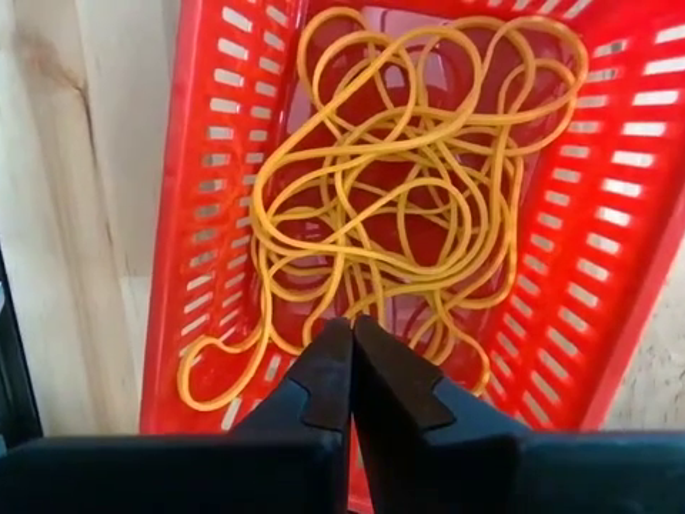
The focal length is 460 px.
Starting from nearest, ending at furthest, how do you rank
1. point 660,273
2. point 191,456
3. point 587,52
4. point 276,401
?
1. point 191,456
2. point 276,401
3. point 660,273
4. point 587,52

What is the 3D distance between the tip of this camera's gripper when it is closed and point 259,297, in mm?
64

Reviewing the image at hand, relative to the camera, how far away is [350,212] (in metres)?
0.15

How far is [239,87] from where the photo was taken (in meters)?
0.12

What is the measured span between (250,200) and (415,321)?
0.07 metres

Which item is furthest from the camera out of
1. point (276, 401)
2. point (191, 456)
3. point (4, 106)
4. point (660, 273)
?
point (4, 106)

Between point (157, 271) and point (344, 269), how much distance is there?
6.5cm

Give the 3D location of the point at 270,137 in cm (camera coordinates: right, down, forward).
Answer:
(-2.4, -3.9, 15.2)

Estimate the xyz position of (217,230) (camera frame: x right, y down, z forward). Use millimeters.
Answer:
(-37, -8, 134)

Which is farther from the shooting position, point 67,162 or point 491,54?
point 67,162

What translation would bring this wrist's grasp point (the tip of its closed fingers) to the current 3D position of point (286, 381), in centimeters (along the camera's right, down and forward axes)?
(-1.1, 0.0, -3.9)

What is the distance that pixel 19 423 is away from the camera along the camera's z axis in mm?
198

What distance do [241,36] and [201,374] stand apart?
0.10m

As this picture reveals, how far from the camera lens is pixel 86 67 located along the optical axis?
157 millimetres

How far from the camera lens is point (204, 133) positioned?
0.11 meters

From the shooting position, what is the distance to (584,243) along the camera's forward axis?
0.415 feet

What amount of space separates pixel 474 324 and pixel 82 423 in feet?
0.56

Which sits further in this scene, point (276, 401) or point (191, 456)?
point (276, 401)

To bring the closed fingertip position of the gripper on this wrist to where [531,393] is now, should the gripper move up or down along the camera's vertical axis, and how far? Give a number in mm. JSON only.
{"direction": "down", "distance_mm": 21}

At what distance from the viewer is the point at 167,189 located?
0.11 m

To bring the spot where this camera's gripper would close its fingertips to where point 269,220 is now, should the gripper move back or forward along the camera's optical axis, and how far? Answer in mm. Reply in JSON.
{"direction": "forward", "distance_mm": 39}

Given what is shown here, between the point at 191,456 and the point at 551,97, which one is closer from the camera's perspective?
the point at 191,456

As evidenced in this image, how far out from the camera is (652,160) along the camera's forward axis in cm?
10.8

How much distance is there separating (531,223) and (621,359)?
5.5 cm

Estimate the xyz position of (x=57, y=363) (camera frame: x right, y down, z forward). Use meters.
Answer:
(-0.122, 0.046, 0.189)

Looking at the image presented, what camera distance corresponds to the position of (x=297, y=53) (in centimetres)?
14.4

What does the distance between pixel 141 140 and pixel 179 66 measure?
0.237 feet
